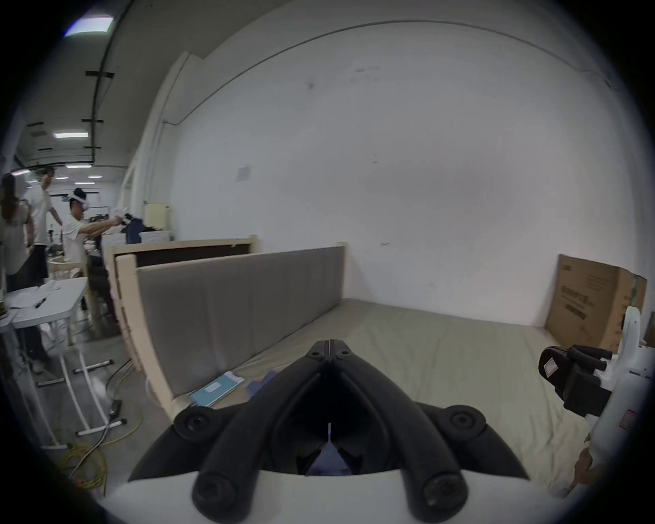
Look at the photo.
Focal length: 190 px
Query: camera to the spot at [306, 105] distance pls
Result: approx. 134 cm
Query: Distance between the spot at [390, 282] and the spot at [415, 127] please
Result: approx. 105 cm
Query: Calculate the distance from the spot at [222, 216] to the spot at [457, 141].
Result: approx. 230 cm
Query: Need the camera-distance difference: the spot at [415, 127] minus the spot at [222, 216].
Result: approx. -99 cm
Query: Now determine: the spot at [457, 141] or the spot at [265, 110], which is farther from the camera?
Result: the spot at [265, 110]
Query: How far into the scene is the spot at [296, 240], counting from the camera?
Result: approx. 152 cm
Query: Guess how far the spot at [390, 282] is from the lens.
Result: approx. 121 cm
